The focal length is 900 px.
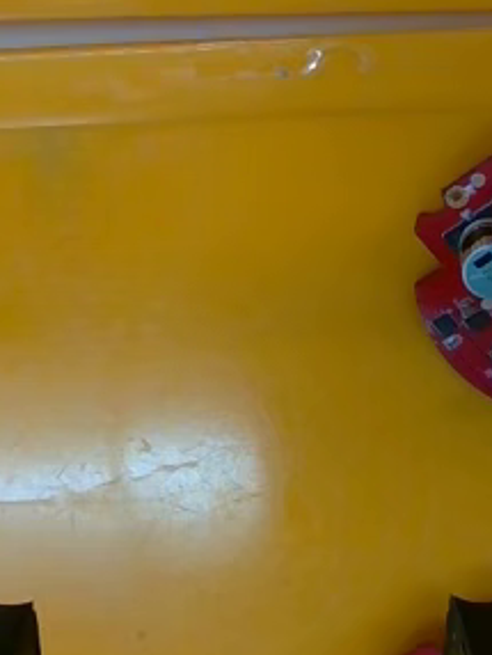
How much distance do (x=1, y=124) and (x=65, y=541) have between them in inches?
6.64

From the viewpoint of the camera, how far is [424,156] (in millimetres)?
230

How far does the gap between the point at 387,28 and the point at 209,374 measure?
133 mm

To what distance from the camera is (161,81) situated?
0.161 m

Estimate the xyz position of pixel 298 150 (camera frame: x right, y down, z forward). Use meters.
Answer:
(0.014, -0.046, 0.232)

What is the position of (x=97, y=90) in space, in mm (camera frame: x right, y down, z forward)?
(-28, -44, 163)

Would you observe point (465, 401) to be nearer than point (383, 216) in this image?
No

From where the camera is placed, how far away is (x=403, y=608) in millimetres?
306

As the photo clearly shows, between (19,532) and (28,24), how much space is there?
18.5 centimetres

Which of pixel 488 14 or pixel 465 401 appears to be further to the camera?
pixel 465 401

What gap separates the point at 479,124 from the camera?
22.5 cm

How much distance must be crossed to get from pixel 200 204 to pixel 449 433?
4.01 inches

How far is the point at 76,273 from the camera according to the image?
0.252 m

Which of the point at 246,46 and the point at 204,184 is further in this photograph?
the point at 204,184

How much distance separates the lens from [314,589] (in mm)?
303

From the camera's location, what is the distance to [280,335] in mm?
259

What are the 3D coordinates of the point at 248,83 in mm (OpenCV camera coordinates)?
(0, -44, 160)

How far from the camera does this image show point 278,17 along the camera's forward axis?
15.6cm

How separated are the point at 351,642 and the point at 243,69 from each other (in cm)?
21.8

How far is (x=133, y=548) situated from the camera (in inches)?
11.74

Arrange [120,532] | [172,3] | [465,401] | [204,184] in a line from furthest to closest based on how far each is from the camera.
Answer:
[120,532], [465,401], [204,184], [172,3]

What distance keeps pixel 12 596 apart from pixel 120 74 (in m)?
0.208

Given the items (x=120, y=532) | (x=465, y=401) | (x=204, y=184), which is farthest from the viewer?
(x=120, y=532)
